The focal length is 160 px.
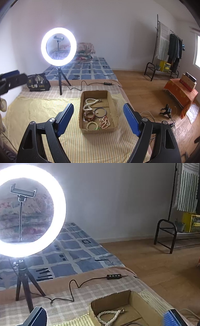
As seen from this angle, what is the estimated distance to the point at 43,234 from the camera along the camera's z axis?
1.434 feet

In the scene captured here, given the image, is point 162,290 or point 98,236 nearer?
point 162,290

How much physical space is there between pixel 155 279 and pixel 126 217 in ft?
3.309

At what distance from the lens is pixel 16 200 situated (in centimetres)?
105.1

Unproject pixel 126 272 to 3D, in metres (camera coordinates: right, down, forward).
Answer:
(0.130, 0.137, 0.771)

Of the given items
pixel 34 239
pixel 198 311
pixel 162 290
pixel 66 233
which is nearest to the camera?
pixel 34 239

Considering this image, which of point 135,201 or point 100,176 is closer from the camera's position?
point 100,176

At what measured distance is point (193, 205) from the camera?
198.1 centimetres

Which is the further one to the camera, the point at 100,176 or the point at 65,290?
the point at 100,176

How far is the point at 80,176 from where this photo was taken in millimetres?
1634

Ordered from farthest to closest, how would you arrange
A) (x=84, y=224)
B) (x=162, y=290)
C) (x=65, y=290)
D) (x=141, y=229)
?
1. (x=141, y=229)
2. (x=84, y=224)
3. (x=162, y=290)
4. (x=65, y=290)

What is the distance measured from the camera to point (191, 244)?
228.3cm

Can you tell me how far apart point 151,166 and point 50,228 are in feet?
6.519

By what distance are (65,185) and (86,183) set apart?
24.3 cm

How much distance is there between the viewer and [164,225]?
2.215m

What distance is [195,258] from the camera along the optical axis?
1.790 m

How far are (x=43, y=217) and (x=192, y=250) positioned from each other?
2000mm

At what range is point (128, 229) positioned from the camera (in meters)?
2.158

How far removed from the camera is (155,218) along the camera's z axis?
7.493 feet

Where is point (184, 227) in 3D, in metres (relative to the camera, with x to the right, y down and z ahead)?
(1.144, -0.268, 1.992)

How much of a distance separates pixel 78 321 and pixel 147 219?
200.1 centimetres

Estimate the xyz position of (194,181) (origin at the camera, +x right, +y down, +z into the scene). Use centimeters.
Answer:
(129.3, -92.2, 183.3)

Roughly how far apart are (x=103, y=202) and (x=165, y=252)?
97.5cm
